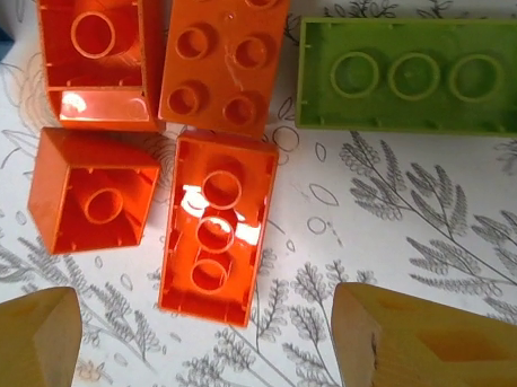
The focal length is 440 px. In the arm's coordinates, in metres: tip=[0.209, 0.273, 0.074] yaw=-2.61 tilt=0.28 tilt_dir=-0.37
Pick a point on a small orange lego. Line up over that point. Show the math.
Small orange lego: pixel (93, 182)
Spot straight below the gripper: (231, 215)
Gap right in the picture: about -0.042 m
Gap up in the picture: about 0.012 m
Picture right, in the arm's axes = (cos(yaw), sin(yaw)) = (cos(-2.61), sin(-2.61)) = (-0.862, -0.507)
Picture up, in the arm's axes = (-sin(yaw), cos(yaw)) = (0.507, -0.862)
Move = gap right * picture right + gap up * picture up = -0.042 * (-0.862, -0.507) + 0.012 * (0.507, -0.862) = (0.042, 0.011) m
Goal = tip + move = (0.209, 0.273) + (0.042, 0.011) = (0.251, 0.284) m
Distance to move = sqrt(0.042^2 + 0.011^2) = 0.043 m
Lined up already (within 0.02 m)? 0.043 >= 0.02, so no
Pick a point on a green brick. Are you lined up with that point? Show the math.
Green brick: pixel (439, 76)
Spot straight below the gripper: (231, 215)
Gap right in the picture: about 0.057 m
Gap up in the picture: about 0.044 m
Picture right, in the arm's axes = (cos(yaw), sin(yaw)) = (cos(-2.61), sin(-2.61)) = (-0.862, -0.507)
Picture up, in the arm's axes = (-sin(yaw), cos(yaw)) = (0.507, -0.862)
Move = gap right * picture right + gap up * picture up = 0.057 * (-0.862, -0.507) + 0.044 * (0.507, -0.862) = (-0.027, -0.067) m
Goal = tip + move = (0.209, 0.273) + (-0.027, -0.067) = (0.182, 0.206) m
Distance to move = sqrt((-0.027)^2 + (-0.067)^2) = 0.072 m
Lined up (within 0.02 m)? 0.072 >= 0.02, so no
